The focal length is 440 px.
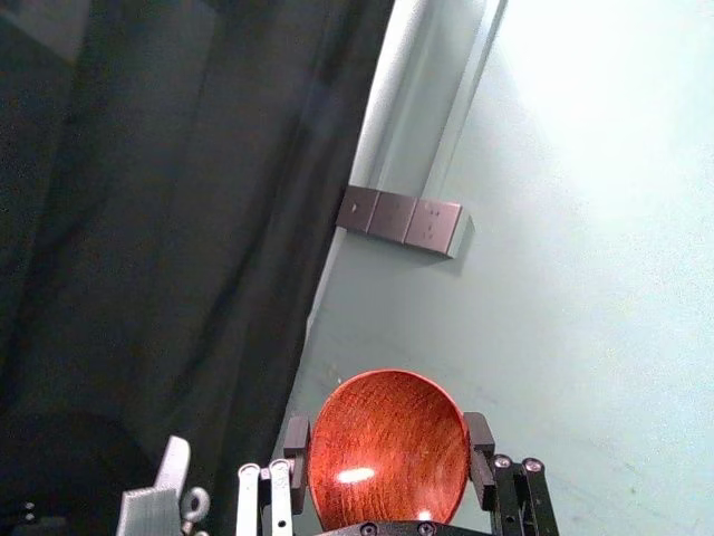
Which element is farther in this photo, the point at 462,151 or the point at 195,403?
the point at 195,403

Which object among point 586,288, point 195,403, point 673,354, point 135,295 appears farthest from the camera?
point 195,403

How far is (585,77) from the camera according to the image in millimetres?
681

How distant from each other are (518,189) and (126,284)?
681 mm

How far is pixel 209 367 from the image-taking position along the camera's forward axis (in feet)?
2.87

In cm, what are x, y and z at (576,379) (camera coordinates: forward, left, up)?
(62.1, -31.3, -15.7)

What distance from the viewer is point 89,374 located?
2.490ft

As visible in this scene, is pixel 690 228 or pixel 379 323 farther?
pixel 379 323

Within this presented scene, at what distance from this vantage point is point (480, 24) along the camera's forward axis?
0.81 metres

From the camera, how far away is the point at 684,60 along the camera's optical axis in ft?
1.98

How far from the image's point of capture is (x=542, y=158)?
70.4 centimetres

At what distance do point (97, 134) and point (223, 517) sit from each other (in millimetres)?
771

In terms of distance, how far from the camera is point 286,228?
2.892 ft

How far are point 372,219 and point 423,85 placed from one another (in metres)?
0.29

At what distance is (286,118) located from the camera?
83.2 centimetres

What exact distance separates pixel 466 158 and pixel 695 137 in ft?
1.08

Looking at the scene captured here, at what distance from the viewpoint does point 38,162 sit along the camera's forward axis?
0.63 m

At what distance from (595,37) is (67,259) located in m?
0.90

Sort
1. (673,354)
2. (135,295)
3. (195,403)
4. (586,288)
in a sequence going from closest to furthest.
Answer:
(673,354) → (586,288) → (135,295) → (195,403)

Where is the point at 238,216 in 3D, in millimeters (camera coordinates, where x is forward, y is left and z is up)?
(828, 223, 100)

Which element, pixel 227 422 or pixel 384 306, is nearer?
pixel 384 306

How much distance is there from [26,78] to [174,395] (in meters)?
0.58

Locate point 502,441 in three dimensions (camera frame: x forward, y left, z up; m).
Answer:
(0.667, -0.223, -0.263)
